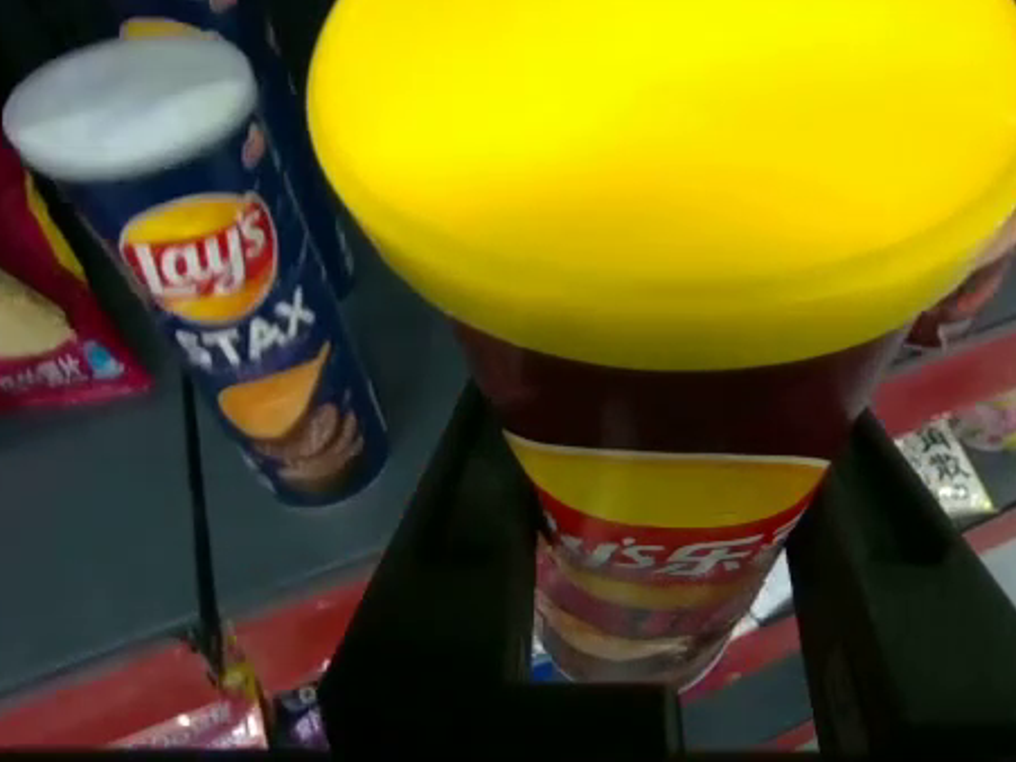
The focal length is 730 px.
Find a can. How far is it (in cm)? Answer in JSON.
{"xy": [134, 120], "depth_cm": 20.4}
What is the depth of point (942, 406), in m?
0.424
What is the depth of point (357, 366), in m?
0.325
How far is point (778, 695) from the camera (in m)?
1.075
